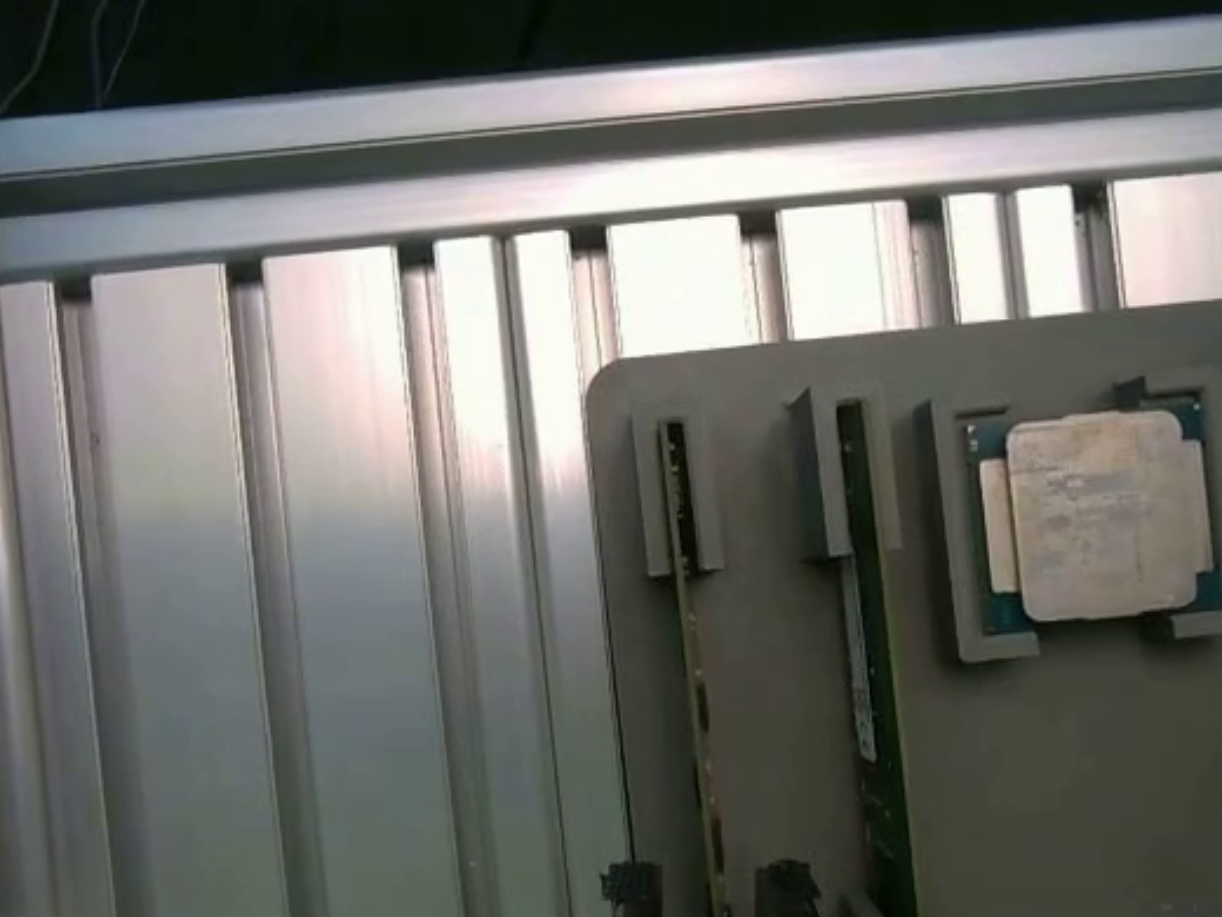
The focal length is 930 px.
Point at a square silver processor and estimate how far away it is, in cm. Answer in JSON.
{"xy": [1110, 541], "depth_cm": 19.4}
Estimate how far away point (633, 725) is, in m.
0.209
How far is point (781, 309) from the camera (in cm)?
21.6
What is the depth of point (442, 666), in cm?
21.3
